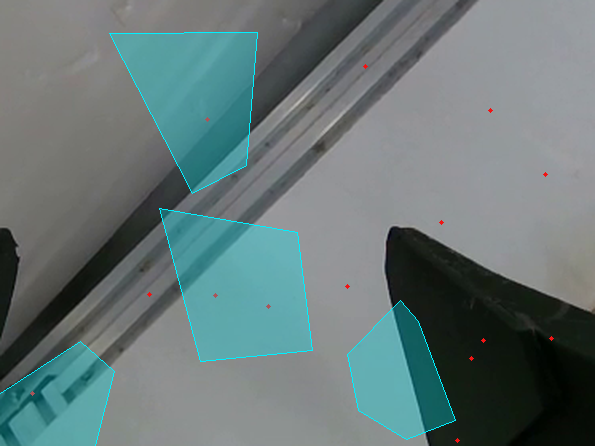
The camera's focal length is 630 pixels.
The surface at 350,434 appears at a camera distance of 326 mm.
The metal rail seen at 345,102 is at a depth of 374 mm.
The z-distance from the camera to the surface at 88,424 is 355 mm.
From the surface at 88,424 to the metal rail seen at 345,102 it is 240 mm.
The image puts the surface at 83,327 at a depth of 392 mm.
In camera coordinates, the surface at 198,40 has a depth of 355 mm.
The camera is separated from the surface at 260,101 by 437 mm.
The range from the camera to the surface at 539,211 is 330 mm.
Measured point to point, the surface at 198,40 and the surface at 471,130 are 161 mm apart.
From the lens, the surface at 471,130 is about 346 mm away.
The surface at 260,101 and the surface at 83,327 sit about 194 mm from each other.
